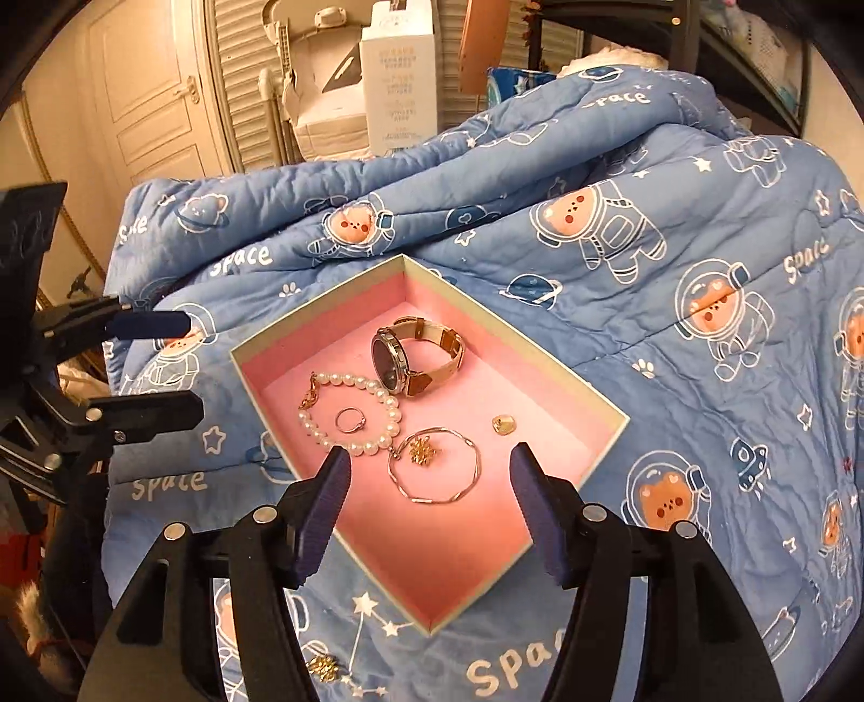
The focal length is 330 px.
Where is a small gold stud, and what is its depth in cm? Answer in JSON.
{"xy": [505, 425], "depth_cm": 20.8}
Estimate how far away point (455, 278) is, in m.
0.294
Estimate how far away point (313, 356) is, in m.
0.244
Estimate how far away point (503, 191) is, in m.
0.260
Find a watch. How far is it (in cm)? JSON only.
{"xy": [388, 354], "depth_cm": 20.3}
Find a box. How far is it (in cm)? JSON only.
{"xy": [433, 559], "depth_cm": 15.9}
